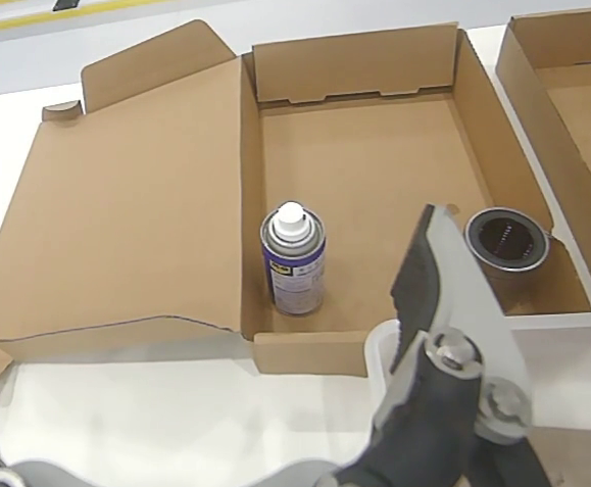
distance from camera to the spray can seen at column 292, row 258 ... 338 mm
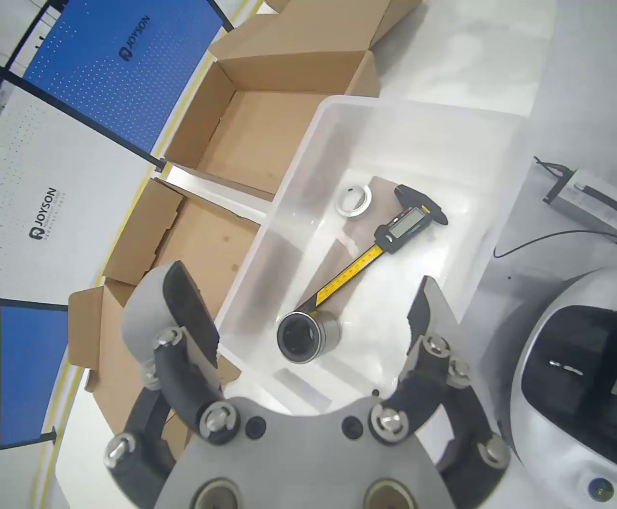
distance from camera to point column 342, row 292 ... 291 mm
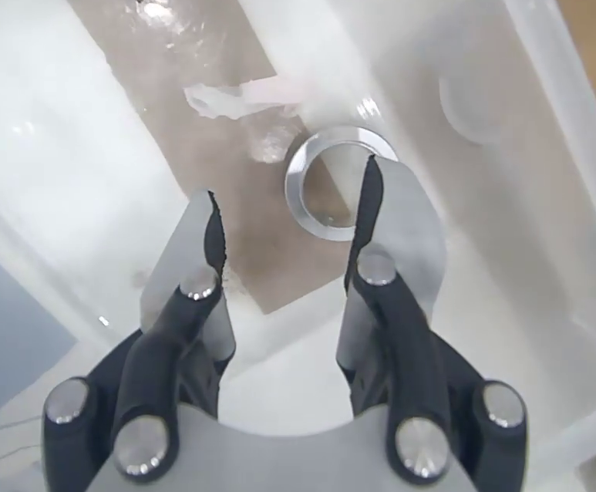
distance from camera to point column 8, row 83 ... 136 mm
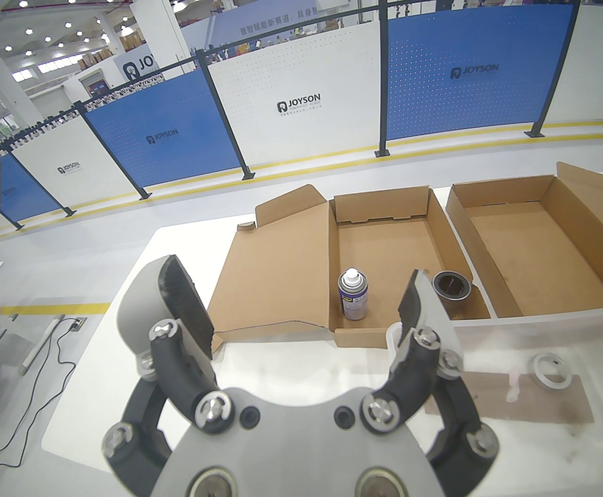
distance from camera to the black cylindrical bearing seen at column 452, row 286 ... 330 mm
